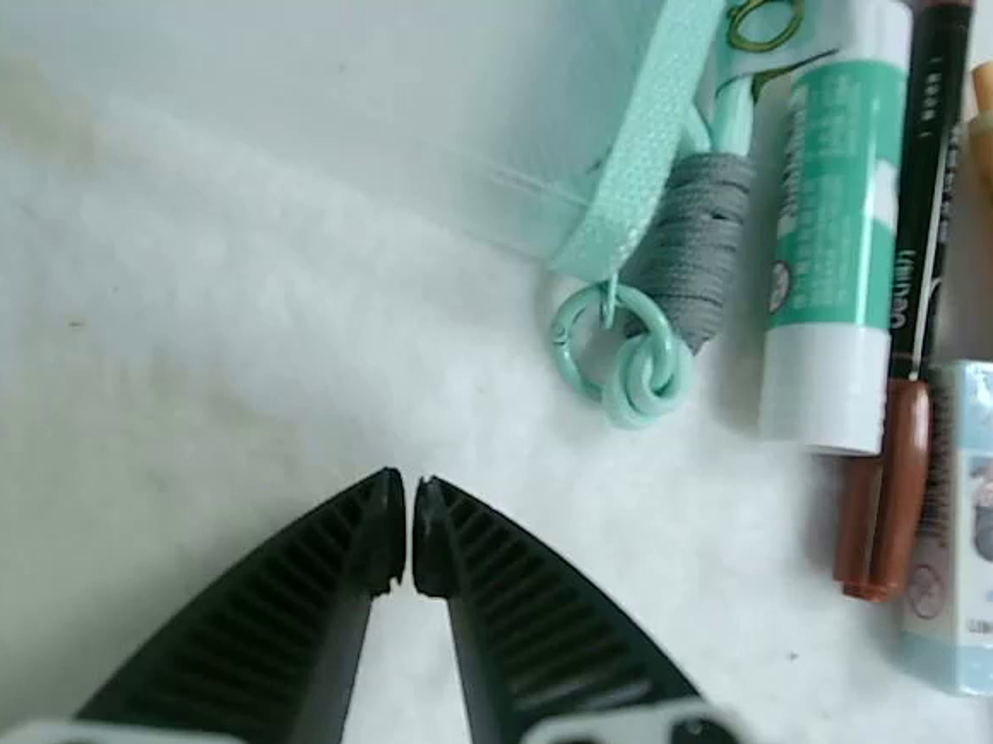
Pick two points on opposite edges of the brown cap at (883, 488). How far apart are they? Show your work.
Real size ≈ 4.0 cm
Edge pixels: (868, 599), (899, 380)
Size in pixels = √((899 − 868)² + (599 − 380)²) = 221 px
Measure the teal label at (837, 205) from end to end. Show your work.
Real size ≈ 4.6 cm
Edge pixels: (829, 323), (848, 62)
Size in pixels = √((848 − 829)² + (323 − 62)²) = 262 px
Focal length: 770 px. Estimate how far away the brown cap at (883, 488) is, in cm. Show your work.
Distance = focal length × real size ÷ size in pixels = 770 × 4.0 ÷ 221 = 13.9 cm
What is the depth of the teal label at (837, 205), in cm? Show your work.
Distance = focal length × real size ÷ size in pixels = 770 × 4.6 ÷ 262 = 13.5 cm
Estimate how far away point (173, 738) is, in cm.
7.6
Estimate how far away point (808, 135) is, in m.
0.14
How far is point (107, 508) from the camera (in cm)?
13.4
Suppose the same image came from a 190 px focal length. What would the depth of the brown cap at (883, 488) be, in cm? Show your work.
Distance = focal length × real size ÷ size in pixels = 190 × 4.0 ÷ 221 = 3.4 cm
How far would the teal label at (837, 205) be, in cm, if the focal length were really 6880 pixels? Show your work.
Distance = focal length × real size ÷ size in pixels = 6880 × 4.6 ÷ 262 = 120.8 cm
